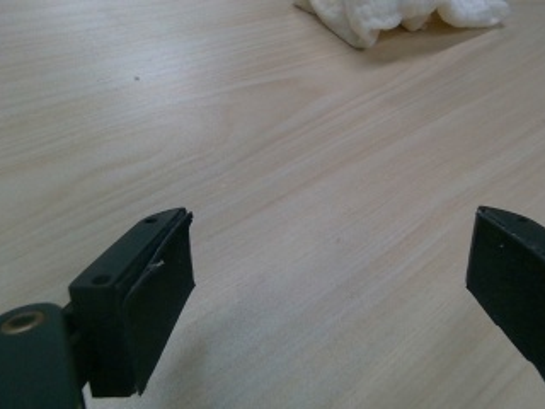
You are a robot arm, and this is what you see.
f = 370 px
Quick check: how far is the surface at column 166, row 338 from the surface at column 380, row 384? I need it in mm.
84
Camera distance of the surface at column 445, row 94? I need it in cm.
22.7
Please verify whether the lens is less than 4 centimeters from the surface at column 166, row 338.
No
